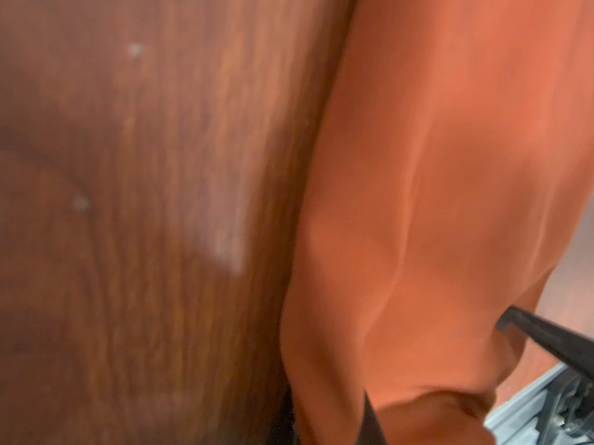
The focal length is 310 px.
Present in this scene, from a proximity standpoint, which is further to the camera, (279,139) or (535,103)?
(535,103)

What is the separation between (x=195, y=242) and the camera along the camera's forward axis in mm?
69

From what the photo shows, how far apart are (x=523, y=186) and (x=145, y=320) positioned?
0.131m

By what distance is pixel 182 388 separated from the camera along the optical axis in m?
0.079

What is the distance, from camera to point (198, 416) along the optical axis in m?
0.084

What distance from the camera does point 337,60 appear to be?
0.067m

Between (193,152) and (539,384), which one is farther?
(539,384)

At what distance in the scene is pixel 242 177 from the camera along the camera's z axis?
69 millimetres

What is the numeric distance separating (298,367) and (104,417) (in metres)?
0.042

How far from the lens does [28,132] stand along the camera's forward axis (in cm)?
5.1

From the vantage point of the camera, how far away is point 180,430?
0.271ft

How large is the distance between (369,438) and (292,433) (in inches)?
0.68

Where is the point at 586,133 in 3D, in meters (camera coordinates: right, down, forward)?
(0.149, -0.043, 0.141)

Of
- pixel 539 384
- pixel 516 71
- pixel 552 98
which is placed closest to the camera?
pixel 516 71

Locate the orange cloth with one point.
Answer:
[441,166]

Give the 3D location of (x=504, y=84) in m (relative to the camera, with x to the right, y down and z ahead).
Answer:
(0.063, -0.039, 0.085)

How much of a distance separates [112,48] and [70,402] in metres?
0.063

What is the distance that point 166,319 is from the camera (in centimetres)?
7.1
